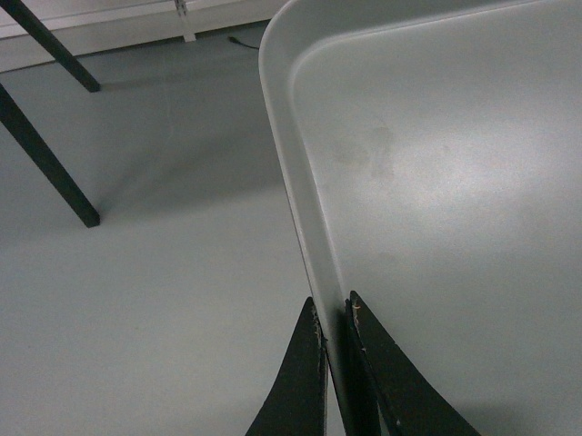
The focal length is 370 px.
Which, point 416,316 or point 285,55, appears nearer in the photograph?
point 416,316

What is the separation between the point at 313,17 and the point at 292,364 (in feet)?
0.36

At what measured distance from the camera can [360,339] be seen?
7.8 cm

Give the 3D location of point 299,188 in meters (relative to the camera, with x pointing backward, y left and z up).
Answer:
(-0.108, -0.001, 0.010)

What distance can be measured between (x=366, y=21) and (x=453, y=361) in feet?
0.39

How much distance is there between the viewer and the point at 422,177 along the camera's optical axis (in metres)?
0.11

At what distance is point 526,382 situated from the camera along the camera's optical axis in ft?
0.33

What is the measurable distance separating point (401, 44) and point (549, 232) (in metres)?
0.08

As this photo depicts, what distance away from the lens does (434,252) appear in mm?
105

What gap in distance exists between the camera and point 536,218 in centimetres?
10.7

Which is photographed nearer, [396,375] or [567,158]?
[396,375]

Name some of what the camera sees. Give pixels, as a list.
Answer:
- pale grey floor (163, 272)

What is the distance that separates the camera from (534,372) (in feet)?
0.33

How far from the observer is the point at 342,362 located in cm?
8.4

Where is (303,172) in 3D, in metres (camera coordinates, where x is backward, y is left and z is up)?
(-0.113, -0.002, 0.016)

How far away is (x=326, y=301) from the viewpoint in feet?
0.31

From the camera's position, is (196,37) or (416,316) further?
(196,37)
